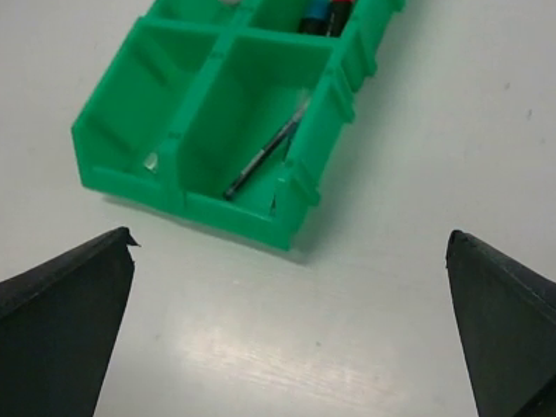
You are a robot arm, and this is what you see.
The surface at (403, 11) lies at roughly 56.4 centimetres from the camera.
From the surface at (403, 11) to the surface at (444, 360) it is 35.7 centimetres.
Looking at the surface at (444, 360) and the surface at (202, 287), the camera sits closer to the surface at (444, 360).
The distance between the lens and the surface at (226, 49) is 49.8 centimetres.
